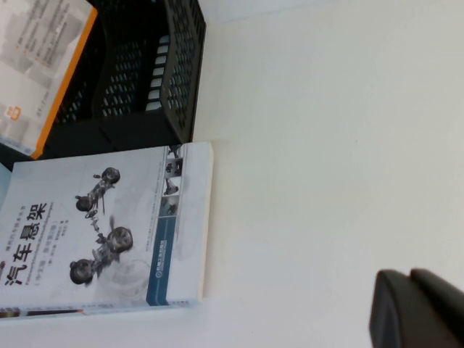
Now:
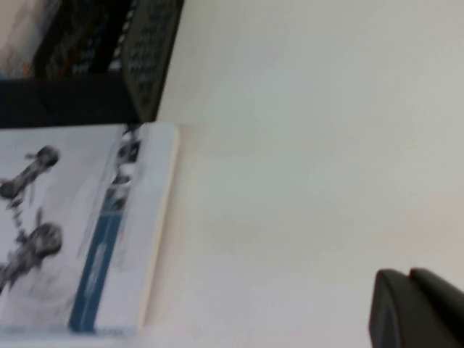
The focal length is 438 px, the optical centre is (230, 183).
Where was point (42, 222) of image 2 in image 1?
[115, 226]
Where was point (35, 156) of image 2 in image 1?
[101, 176]
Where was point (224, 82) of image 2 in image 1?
[243, 102]
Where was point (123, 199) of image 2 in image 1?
[175, 205]
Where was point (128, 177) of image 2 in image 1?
[177, 188]
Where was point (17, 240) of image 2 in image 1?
[98, 241]
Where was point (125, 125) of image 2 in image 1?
[168, 147]
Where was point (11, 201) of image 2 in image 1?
[88, 212]
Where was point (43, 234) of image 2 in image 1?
[117, 235]
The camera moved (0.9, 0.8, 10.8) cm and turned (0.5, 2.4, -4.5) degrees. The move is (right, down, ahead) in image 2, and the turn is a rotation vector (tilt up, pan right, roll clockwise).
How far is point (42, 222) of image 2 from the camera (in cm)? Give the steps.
Match in image 1: (115, 226)
Lens distortion: small
With the camera's turn undone = (115, 226) rotated by (-0.5, -2.4, 4.5) degrees = (92, 220)
Disparity in x = 92 - 42 = 50 px
Pixels from centre = 92 - 230 = -138 px
Depth = (focal length × move right - pixels from centre × move ahead) / disparity = (438 × 0.9 - (-138) × 10.8) / 50 = (394.2 - (-1490.4)) / 50 = 1884.6 / 50 = 37.7 cm
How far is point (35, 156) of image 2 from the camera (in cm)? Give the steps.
Match in image 1: (101, 176)
Lens distortion: small
With the camera's turn undone = (101, 176) rotated by (-0.5, -2.4, 4.5) degrees = (82, 169)
Disparity in x = 82 - 35 = 47 px
Pixels from centre = 82 - 230 = -148 px
Depth = (focal length × move right - pixels from centre × move ahead) / disparity = (438 × 0.9 - (-148) × 10.8) / 47 = (394.2 - (-1598.4)) / 47 = 1992.6 / 47 = 42.4 cm
